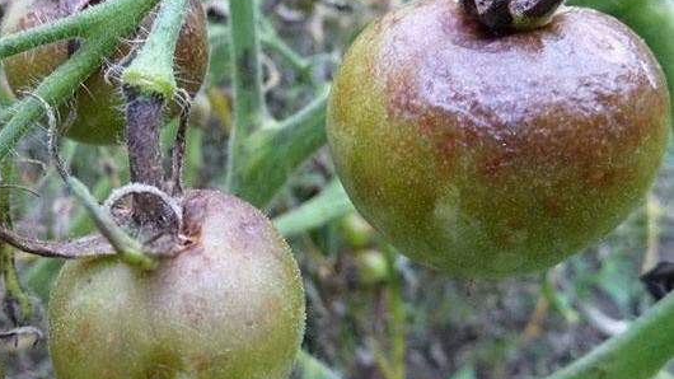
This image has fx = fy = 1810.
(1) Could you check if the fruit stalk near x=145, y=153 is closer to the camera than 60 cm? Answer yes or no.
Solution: yes
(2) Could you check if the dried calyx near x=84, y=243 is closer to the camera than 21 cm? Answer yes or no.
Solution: no
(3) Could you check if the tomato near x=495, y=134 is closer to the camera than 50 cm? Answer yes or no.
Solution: yes
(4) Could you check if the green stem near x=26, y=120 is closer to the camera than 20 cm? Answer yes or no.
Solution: no
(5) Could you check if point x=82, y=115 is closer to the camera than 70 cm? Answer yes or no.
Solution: yes
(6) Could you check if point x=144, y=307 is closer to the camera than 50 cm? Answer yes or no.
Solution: yes
